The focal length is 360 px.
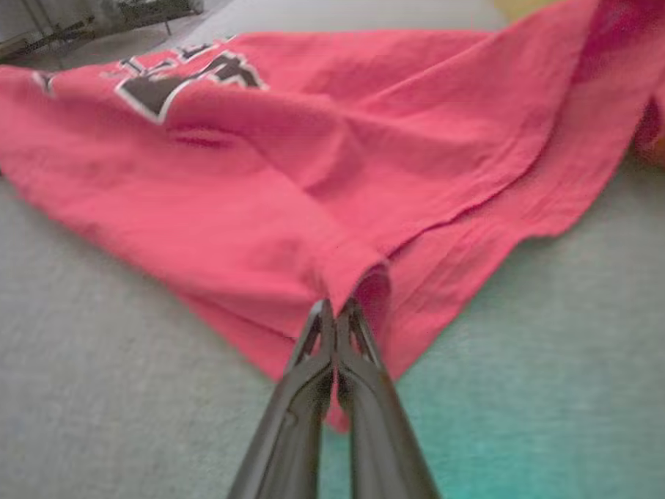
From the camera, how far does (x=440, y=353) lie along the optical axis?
0.389 ft

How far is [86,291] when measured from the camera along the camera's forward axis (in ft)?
0.501

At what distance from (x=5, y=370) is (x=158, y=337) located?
6.4 centimetres

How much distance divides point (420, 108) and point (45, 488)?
0.211m

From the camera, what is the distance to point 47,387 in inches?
5.11

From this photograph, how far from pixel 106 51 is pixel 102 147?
252.1cm

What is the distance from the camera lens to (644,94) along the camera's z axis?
14.1 cm

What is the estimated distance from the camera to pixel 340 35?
0.221m

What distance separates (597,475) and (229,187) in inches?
6.22

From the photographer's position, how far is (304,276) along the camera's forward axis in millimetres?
119

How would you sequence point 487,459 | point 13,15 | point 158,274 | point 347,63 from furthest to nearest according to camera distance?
point 13,15, point 347,63, point 158,274, point 487,459

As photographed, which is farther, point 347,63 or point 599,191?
point 347,63

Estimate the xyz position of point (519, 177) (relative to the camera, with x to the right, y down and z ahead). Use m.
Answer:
(0.076, -0.029, 0.147)

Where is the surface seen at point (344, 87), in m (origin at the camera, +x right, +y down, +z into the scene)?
(0.007, -0.091, 0.204)

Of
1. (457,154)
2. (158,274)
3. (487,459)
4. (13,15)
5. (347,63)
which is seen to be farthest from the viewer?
(13,15)

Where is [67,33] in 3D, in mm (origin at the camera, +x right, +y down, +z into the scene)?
(-1687, -1379, 2231)

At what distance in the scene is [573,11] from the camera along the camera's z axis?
0.143 m

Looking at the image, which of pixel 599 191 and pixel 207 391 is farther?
pixel 599 191

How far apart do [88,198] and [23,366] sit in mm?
73

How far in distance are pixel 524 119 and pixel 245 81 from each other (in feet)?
0.485

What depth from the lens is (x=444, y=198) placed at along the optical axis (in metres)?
0.147

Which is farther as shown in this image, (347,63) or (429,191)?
(347,63)

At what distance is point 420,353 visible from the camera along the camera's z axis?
118 millimetres
